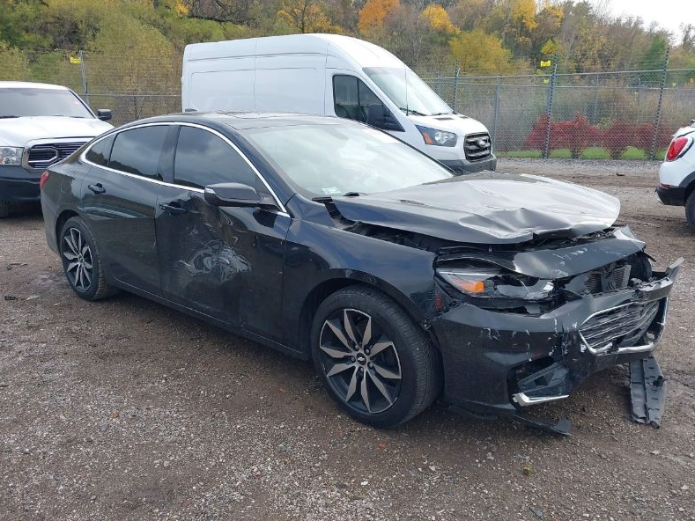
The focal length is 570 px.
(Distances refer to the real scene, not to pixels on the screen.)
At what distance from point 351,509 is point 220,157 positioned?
7.72ft

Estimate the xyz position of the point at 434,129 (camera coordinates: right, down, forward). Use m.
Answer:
(1.43, -2.15, 9.43)

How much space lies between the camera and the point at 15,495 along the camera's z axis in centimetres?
271

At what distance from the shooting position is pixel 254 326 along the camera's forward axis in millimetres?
3640

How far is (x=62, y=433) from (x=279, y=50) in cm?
852

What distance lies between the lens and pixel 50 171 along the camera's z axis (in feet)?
17.4

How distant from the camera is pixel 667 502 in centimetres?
262

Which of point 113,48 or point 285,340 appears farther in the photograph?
point 113,48

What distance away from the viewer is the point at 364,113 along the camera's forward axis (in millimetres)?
9827

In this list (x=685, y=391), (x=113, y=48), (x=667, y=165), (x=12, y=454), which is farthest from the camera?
(x=113, y=48)

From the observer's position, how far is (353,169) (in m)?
3.93

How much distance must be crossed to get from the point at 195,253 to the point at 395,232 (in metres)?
1.52

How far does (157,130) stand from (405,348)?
105 inches

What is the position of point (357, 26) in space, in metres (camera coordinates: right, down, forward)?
(0.93, -22.46, 55.14)

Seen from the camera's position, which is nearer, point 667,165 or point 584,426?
point 584,426

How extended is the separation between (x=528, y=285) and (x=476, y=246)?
0.31m

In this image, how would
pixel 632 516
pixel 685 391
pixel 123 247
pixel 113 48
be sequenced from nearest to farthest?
1. pixel 632 516
2. pixel 685 391
3. pixel 123 247
4. pixel 113 48

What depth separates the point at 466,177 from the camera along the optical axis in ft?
13.9

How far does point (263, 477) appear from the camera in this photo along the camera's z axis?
9.29 feet

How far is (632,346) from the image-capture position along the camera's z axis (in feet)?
10.5

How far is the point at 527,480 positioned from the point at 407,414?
651mm

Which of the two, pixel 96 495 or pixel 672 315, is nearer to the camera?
pixel 96 495

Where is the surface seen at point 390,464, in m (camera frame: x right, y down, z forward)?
(0.22, 1.03, 2.92)
